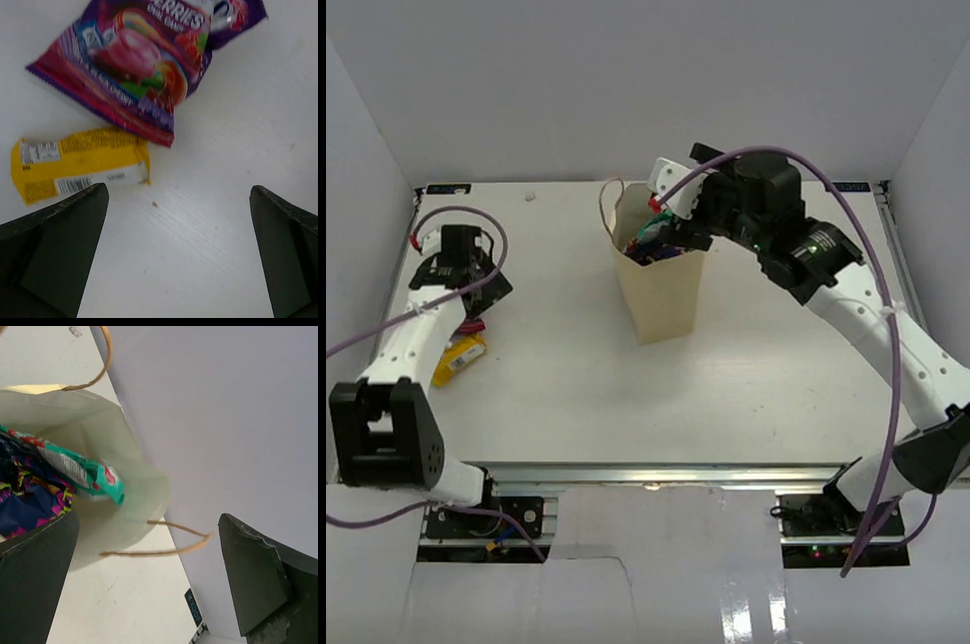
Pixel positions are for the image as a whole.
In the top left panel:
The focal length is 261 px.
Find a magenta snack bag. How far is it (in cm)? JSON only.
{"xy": [139, 67], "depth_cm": 19.5}
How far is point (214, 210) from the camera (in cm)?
27.4
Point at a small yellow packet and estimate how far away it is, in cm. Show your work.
Pixel: (79, 169)
Endpoints: (10, 174), (149, 155)
Size in pixels = sqrt((149 - 10)^2 + (174 - 155)^2) = 140 px
True size: about 12.4 cm
Distance = focal length * true size / size in pixels = 261 * 12.4 / 140 = 23.1 cm
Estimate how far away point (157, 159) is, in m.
0.26
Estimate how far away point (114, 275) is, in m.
0.28
